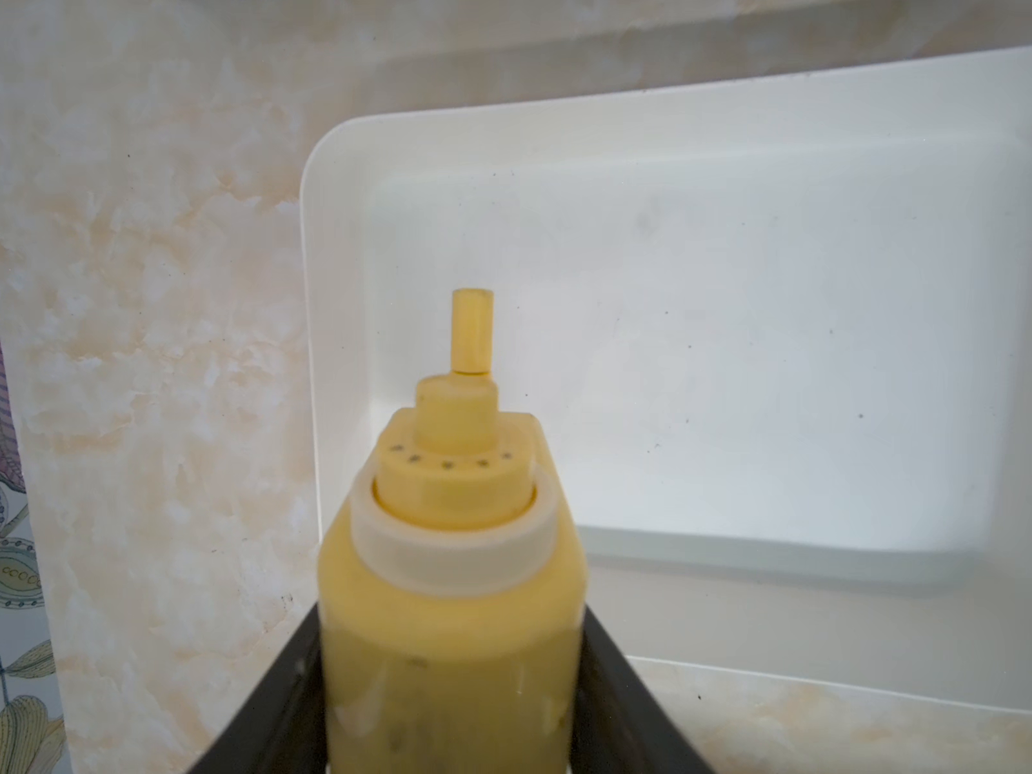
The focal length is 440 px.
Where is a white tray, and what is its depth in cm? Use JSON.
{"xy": [778, 264], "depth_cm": 16.7}
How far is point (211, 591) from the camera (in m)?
0.25
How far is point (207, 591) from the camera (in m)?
0.25
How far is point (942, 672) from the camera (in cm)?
14.8
